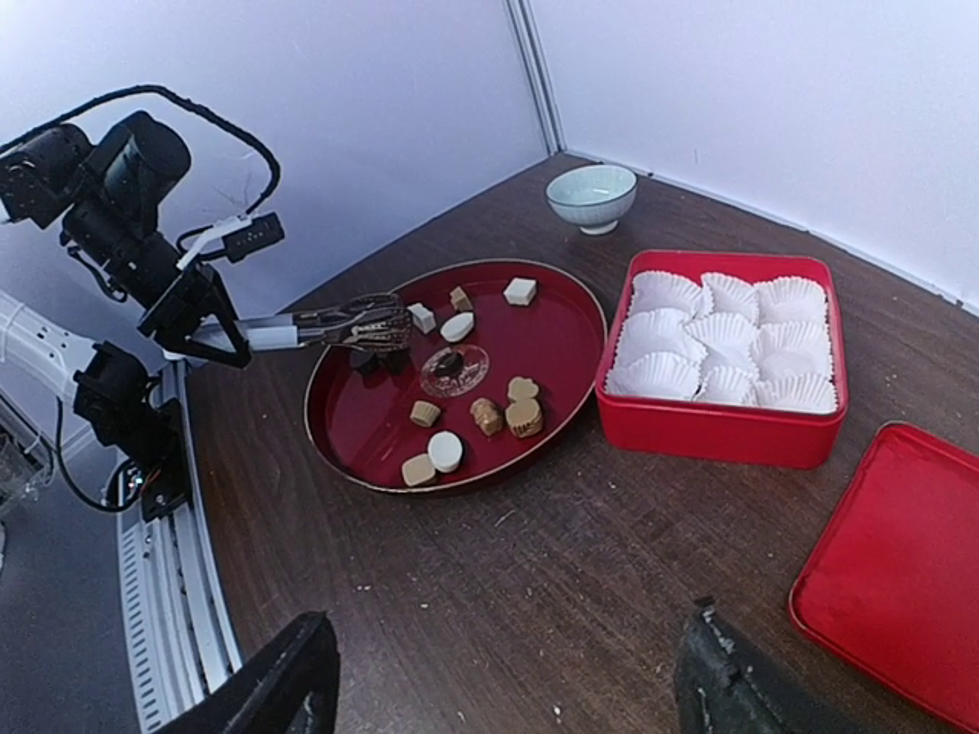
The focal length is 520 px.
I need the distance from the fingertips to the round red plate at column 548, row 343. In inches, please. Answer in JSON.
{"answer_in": 16.1}
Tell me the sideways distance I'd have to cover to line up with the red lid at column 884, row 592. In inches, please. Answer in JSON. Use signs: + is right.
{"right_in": 9.6}
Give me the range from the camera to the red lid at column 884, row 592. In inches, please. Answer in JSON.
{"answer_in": 9.6}
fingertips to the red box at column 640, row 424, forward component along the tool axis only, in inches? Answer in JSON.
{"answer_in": 9.9}
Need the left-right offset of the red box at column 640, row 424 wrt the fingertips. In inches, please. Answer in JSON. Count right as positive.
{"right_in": 3.9}
